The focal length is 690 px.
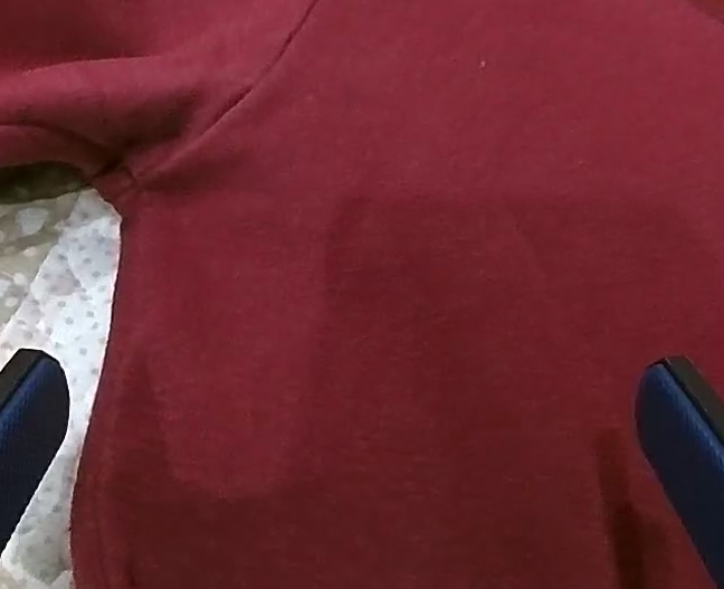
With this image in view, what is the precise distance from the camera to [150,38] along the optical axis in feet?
0.61

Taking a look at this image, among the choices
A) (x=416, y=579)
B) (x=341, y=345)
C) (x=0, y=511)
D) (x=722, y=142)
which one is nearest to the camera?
(x=0, y=511)

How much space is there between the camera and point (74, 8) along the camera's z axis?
0.550 ft

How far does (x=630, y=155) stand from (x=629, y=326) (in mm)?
52

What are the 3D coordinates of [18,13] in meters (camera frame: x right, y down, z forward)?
(-0.093, -0.072, 0.157)

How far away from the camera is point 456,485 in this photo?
0.418 ft

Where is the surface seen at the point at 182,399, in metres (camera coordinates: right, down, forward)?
(-0.036, 0.022, 0.138)

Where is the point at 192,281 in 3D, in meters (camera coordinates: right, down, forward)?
(-0.038, -0.002, 0.151)

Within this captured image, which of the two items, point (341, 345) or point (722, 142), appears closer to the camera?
point (341, 345)

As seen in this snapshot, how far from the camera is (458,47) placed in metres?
0.18

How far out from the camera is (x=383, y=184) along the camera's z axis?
0.16 metres

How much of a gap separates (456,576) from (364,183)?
90 mm

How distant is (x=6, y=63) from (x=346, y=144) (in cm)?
9.4

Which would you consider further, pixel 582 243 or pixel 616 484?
pixel 582 243

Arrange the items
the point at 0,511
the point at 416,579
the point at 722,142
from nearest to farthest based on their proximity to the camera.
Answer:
1. the point at 0,511
2. the point at 416,579
3. the point at 722,142

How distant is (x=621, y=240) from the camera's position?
0.511ft

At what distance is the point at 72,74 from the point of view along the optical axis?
152 mm

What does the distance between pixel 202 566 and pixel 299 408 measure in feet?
0.12

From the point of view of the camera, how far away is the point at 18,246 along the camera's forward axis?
0.534ft

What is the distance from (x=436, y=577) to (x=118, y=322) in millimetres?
86

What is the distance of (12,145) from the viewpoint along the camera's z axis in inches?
5.67

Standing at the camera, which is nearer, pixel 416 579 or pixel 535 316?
pixel 416 579
